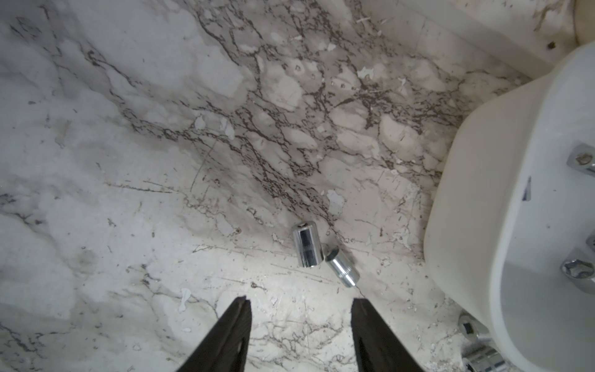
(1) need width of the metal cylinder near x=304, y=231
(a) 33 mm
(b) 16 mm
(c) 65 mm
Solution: b
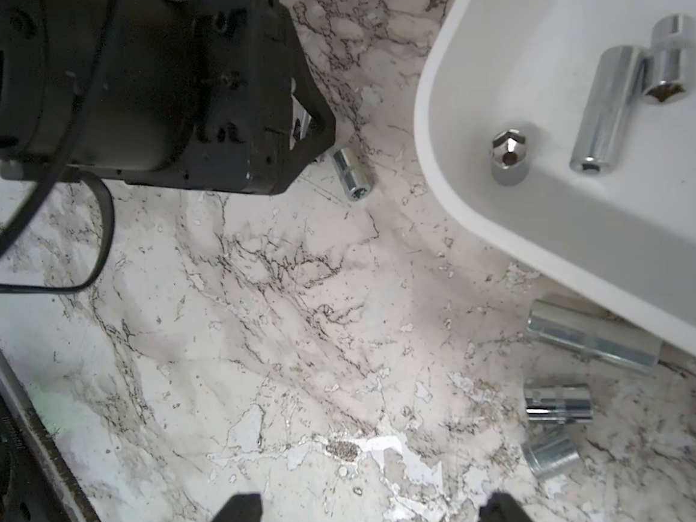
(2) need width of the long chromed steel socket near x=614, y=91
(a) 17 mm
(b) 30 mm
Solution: a
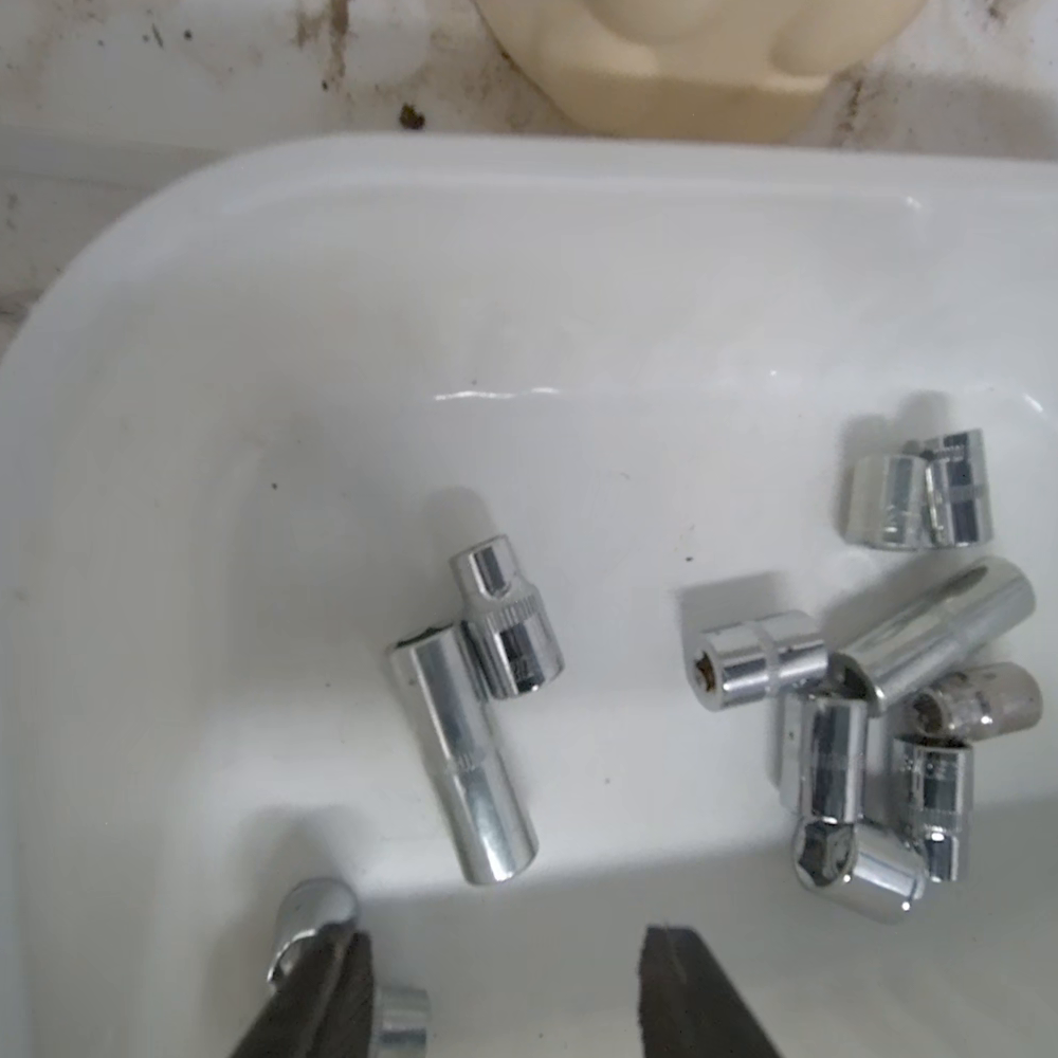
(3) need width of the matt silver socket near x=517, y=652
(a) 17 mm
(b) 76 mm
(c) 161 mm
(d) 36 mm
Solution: a
